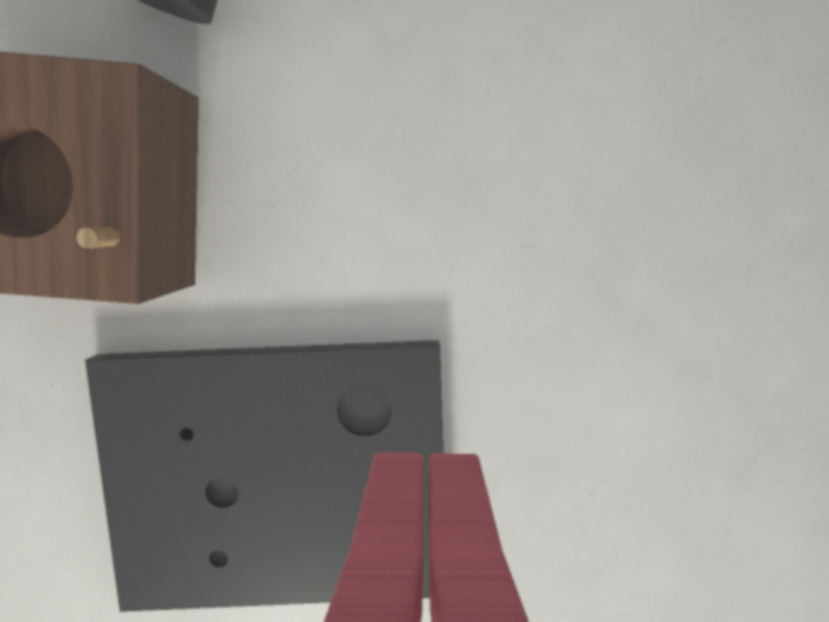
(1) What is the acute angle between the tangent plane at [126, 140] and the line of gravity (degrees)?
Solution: approximately 90 deg
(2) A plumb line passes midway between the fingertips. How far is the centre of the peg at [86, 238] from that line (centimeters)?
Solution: approximately 12.0 centimeters
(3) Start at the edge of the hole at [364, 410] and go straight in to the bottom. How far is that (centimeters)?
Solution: approximately 0.4 centimeters
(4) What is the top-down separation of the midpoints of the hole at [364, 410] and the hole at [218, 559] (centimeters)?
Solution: approximately 10.4 centimeters
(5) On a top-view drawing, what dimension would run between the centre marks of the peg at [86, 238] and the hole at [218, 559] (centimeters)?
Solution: approximately 15.8 centimeters
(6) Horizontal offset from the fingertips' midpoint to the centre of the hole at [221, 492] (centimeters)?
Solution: approximately 12.0 centimeters
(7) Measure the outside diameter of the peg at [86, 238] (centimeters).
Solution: approximately 0.7 centimeters
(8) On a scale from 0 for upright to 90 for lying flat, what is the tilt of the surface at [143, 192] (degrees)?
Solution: approximately 2 deg
